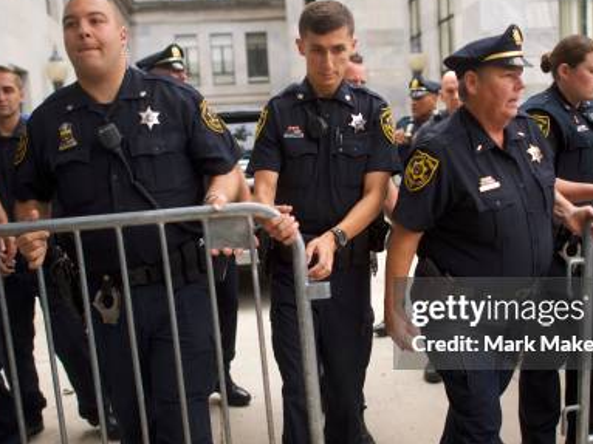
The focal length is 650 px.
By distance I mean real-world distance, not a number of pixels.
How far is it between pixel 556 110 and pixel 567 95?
0.14 metres

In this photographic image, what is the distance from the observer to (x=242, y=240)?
2.39m

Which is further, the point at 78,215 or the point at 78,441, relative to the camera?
the point at 78,441

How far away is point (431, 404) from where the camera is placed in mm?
4047

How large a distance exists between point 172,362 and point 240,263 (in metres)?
3.65

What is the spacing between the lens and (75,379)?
153 inches

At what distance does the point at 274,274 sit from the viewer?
281 centimetres

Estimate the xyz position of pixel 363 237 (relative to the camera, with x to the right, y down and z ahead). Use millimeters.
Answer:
(294, 68, 2876)

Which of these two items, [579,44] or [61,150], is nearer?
[61,150]

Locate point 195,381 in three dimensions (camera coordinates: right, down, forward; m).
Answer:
(-0.39, 0.62, 2.55)

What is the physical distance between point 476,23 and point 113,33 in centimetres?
1250

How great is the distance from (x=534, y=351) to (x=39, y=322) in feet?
16.9

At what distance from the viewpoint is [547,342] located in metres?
2.79

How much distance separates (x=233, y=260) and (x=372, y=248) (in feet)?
3.62

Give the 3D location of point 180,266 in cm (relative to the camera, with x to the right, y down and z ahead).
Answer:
(-45, 17, 255)

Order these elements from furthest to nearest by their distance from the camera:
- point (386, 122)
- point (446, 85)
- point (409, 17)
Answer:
point (409, 17)
point (446, 85)
point (386, 122)

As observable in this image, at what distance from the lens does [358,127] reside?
2.92 m

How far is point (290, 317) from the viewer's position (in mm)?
2740

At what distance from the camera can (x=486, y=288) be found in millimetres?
2534

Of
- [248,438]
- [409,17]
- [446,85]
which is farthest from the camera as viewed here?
[409,17]

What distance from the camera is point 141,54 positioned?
35.8m

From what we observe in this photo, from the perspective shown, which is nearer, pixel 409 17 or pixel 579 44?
pixel 579 44

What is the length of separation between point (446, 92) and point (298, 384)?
347cm
